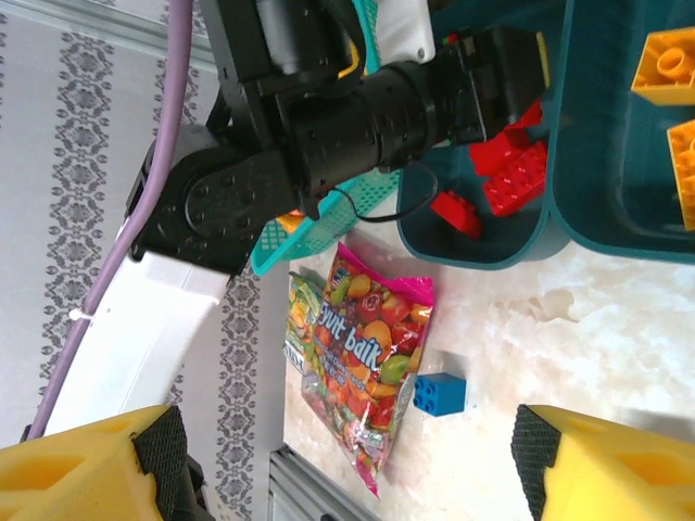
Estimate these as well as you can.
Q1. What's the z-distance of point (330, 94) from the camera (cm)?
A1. 23.2 centimeters.

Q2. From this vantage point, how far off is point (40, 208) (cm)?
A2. Maybe 63.0 centimeters.

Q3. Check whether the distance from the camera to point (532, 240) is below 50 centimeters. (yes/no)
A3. yes

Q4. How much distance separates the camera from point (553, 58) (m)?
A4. Maybe 0.352 meters.

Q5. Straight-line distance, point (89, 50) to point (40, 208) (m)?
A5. That's roughly 0.262 meters.

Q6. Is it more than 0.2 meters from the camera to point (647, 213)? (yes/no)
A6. yes

